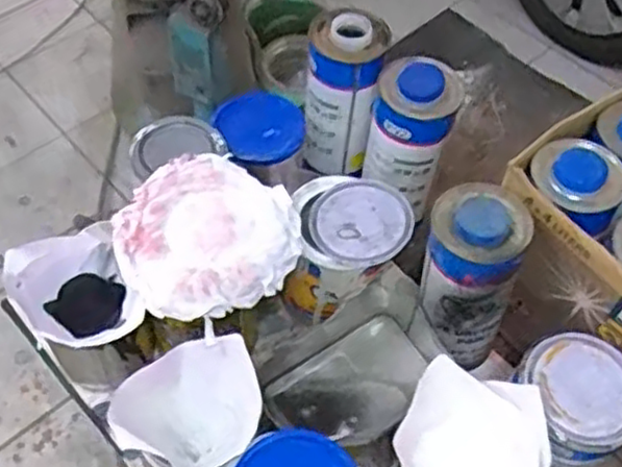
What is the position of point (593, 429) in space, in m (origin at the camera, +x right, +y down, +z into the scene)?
(0.229, 0.160, 0.616)

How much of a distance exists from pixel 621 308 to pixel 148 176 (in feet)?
1.482

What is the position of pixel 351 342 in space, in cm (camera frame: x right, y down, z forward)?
(4.3, 11.6, 80.2)

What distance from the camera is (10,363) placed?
1.549m

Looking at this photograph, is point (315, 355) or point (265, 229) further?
point (315, 355)

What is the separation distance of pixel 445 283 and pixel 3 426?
116.2 cm

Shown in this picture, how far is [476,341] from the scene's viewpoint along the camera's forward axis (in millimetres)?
740

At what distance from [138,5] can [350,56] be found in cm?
96.3

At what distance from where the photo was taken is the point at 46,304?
70.2 cm

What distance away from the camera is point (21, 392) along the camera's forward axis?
5.018ft

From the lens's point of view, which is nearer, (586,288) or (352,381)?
(586,288)

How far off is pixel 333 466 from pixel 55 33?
204.3cm

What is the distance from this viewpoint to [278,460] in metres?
0.580

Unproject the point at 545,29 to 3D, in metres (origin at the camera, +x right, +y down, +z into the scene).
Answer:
(0.730, -0.635, 2.345)

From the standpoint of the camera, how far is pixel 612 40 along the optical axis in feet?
7.074

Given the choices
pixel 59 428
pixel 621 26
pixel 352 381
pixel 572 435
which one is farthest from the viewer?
pixel 621 26

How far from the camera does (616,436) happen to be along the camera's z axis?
24.13 inches

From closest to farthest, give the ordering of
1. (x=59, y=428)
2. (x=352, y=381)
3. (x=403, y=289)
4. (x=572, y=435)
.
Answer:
(x=572, y=435) < (x=352, y=381) < (x=403, y=289) < (x=59, y=428)

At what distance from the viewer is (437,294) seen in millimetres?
690

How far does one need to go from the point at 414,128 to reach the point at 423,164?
0.199 ft

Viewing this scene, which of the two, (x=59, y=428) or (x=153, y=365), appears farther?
(x=59, y=428)

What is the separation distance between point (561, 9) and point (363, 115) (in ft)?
5.380

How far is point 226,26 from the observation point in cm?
155.3
